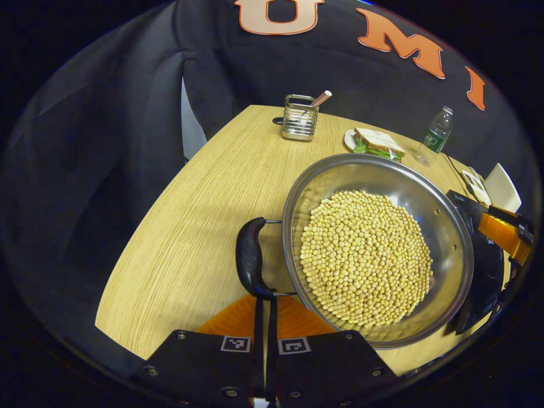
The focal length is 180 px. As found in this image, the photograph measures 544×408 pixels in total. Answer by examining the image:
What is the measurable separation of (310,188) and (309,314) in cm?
14.8

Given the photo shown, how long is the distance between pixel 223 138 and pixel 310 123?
0.20 metres

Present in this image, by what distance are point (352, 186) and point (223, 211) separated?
0.609 ft

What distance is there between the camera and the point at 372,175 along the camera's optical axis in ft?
0.77

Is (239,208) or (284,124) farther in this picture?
(284,124)

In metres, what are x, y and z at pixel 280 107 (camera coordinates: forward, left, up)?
(0.556, -0.034, 0.384)

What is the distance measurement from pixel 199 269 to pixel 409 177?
32.2 cm

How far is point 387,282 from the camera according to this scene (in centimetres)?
15.7

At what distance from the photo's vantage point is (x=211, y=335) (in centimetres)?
6.1

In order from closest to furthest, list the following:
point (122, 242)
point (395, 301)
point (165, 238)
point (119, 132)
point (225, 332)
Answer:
point (225, 332) → point (395, 301) → point (165, 238) → point (119, 132) → point (122, 242)

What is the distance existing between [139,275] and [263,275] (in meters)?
0.15

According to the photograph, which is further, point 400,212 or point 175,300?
point 400,212

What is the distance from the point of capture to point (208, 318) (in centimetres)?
13.9

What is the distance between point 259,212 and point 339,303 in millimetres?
161

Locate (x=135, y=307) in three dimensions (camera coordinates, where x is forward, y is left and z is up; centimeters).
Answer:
(12.7, 15.3, -13.3)

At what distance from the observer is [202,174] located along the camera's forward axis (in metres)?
0.29

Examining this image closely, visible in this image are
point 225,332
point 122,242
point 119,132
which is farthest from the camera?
point 122,242

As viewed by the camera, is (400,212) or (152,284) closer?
(152,284)

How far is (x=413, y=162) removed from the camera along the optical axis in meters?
0.36

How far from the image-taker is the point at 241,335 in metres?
0.07

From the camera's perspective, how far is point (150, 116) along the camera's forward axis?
43.1cm

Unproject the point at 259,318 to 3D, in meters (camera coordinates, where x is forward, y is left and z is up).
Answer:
(0.089, 0.007, -0.079)

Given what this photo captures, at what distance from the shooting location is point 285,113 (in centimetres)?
35.7
